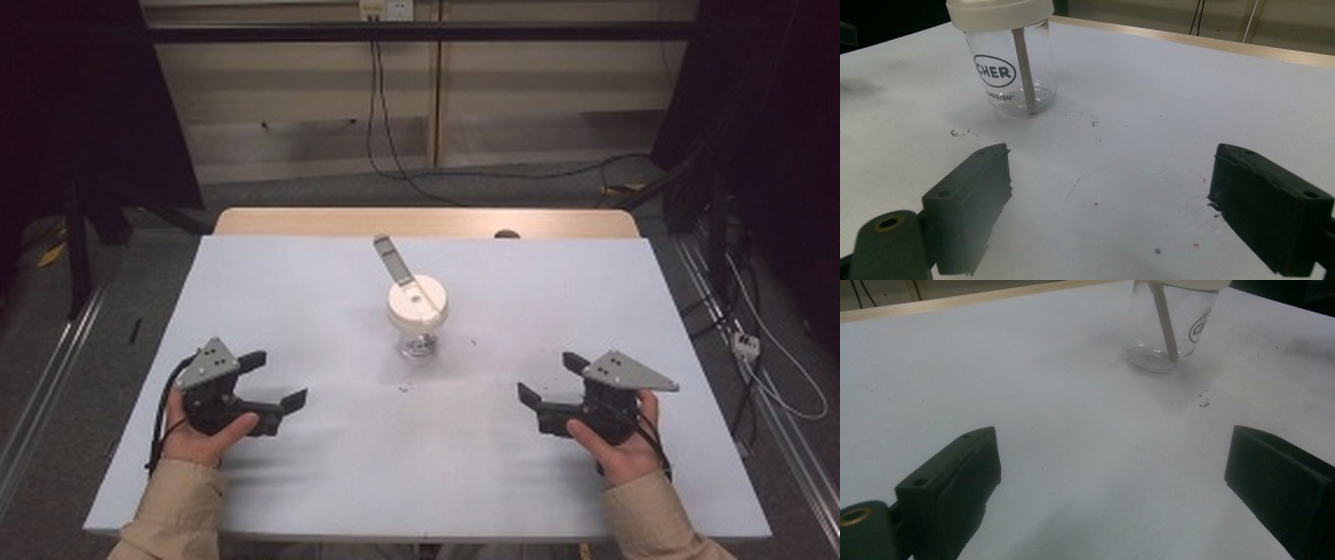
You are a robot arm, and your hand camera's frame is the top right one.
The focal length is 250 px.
Operator: Based on this photo, what's the distance between pixel x=875, y=137 and the thin scratch at x=1073, y=187 in m? Leave out the unit.
Robot: 0.206
Operator: distance camera the thin scratch at x=1073, y=187
(in m) Leave out the unit.
Robot: 0.179
Operator: What's the depth to pixel x=1277, y=166 in m? Leave out the unit.
Robot: 0.077
